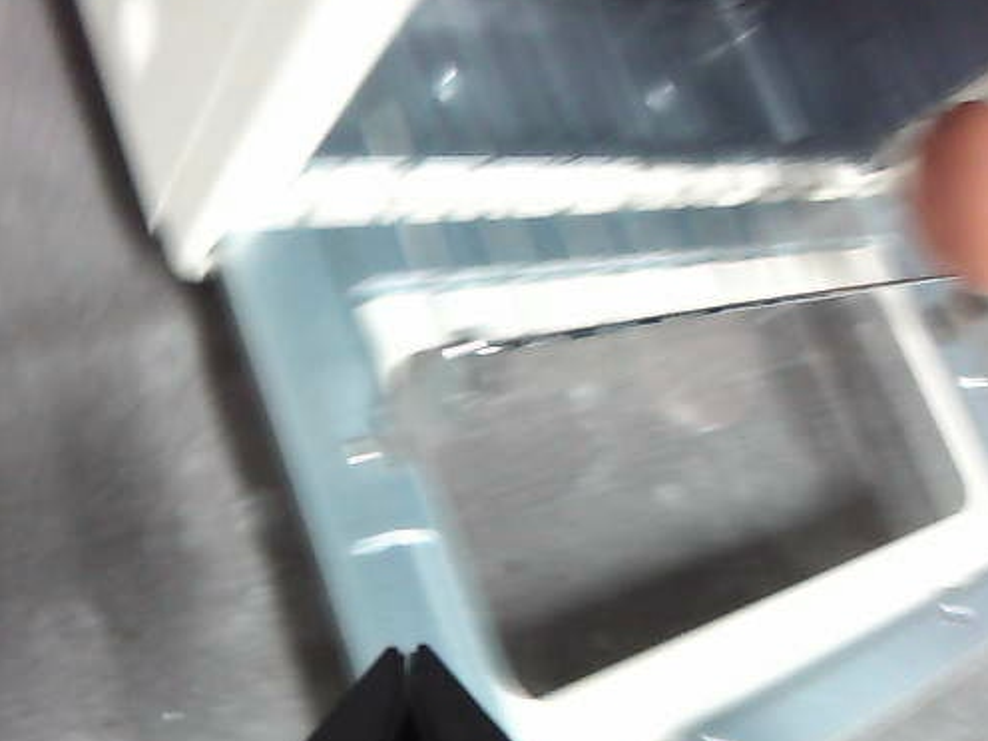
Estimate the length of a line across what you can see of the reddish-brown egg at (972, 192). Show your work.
Real size ≈ 6.0 cm
Edge pixels: (972, 102), (972, 285)
Size in the image = 285 - 102 = 183 px
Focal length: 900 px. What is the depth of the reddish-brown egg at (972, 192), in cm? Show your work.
Depth = focal length * real size / size in the image = 900 * 6.0 / 183 = 29.5 cm
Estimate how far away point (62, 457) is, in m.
0.216
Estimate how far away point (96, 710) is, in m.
0.200
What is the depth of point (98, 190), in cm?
24.5
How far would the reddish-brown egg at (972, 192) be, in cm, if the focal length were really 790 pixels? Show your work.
Depth = focal length * real size / size in the image = 790 * 6.0 / 183 = 25.9 cm
